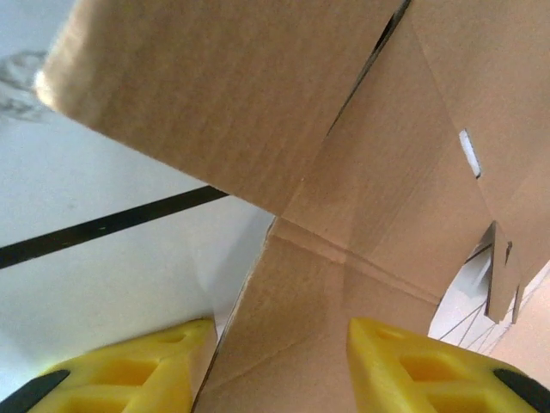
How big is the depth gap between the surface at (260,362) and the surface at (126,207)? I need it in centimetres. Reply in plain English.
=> Along the optical axis, the surface at (260,362) is offset behind the surface at (126,207) by 4.0cm.
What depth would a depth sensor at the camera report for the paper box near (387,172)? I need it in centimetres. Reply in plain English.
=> From the lens, the paper box near (387,172) is about 9.4cm away.
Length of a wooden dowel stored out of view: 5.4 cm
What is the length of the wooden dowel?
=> 5.4 cm
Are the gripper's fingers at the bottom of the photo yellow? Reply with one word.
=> Yes
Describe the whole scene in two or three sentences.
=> Brown folded cardboard with creases, slits and cut-out openings fills much of the view. It rests over a pale surface crossed by a dark stripe on the left. Two yellow gripper fingers with dark tips reach in from the bottom corners.
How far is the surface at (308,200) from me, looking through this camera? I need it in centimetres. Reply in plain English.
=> The distance between the lens and the surface at (308,200) is 8.0cm.
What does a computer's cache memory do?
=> It keeps frequently used data close to the processor so that it can be accessed quickly.
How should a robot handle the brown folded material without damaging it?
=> Grip it gently by a free edge and avoid crushing it or pulling at its slits and creases.
